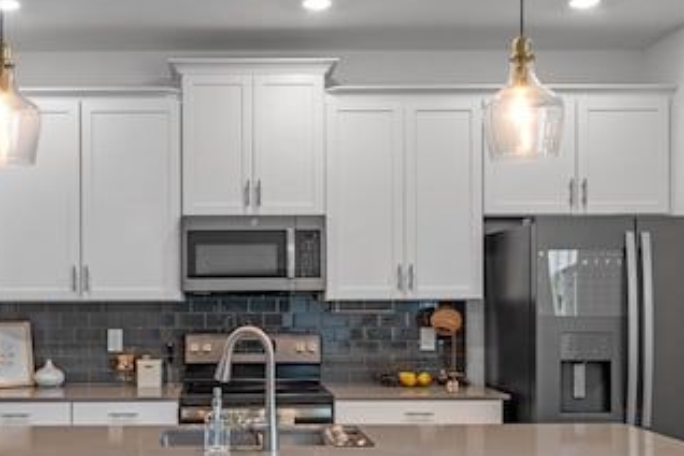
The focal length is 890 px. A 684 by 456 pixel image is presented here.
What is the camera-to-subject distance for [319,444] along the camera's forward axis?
3.04 metres

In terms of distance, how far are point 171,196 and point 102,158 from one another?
1.31ft

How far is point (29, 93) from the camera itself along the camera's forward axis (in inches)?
170

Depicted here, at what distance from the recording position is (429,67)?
16.6 ft

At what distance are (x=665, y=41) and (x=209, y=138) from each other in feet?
7.95

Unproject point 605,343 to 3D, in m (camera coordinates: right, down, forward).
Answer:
(1.17, 0.52, 4.16)

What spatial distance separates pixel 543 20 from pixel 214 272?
2.03 m

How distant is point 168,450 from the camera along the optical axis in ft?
8.71

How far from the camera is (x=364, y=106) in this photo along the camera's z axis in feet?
15.2

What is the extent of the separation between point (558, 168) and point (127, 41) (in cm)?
231

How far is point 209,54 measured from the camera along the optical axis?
4.80 m

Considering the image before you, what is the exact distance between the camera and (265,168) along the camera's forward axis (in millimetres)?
4522

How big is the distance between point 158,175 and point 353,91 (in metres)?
1.07

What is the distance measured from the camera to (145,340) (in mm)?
4750

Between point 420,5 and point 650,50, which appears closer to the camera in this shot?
point 420,5

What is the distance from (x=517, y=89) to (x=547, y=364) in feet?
6.11

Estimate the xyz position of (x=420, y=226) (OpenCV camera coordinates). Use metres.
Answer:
(0.39, 0.00, 4.64)

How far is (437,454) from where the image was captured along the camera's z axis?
2.64m

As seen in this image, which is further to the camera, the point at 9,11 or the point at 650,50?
the point at 650,50

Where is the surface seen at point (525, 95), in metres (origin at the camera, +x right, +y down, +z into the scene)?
(0.50, -0.36, 2.63)
